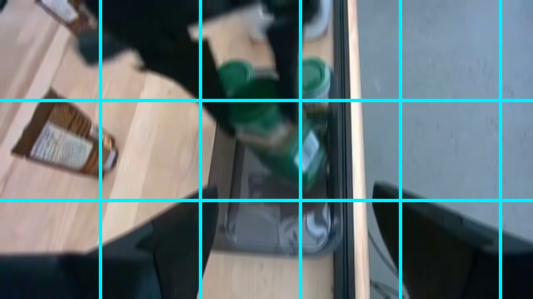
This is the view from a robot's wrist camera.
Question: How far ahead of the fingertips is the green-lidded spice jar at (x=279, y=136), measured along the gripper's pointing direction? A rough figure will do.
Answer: 9 centimetres

